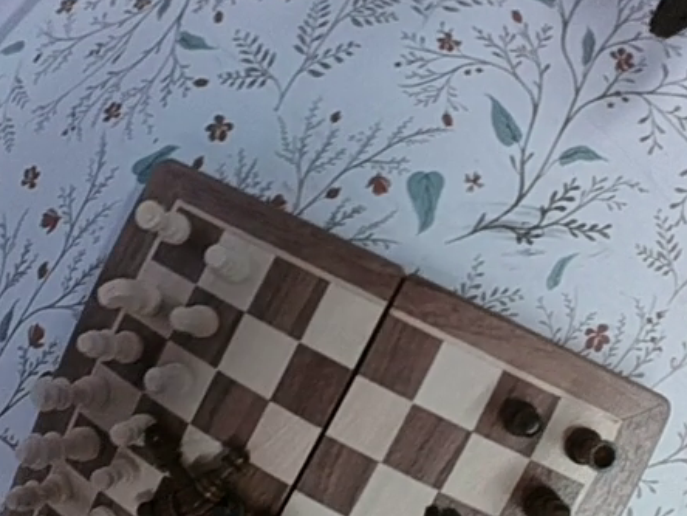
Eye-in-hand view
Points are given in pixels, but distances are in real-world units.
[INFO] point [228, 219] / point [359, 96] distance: 4 inches
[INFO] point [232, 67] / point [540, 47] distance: 7 inches
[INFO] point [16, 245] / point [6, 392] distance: 4 inches
